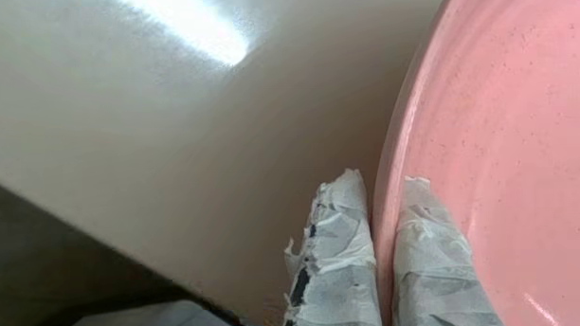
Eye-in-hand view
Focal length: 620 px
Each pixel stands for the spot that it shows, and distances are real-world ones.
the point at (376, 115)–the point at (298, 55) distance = 36 mm
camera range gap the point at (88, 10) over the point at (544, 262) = 32 mm
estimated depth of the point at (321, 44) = 221 mm
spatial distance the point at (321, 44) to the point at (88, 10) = 76 mm
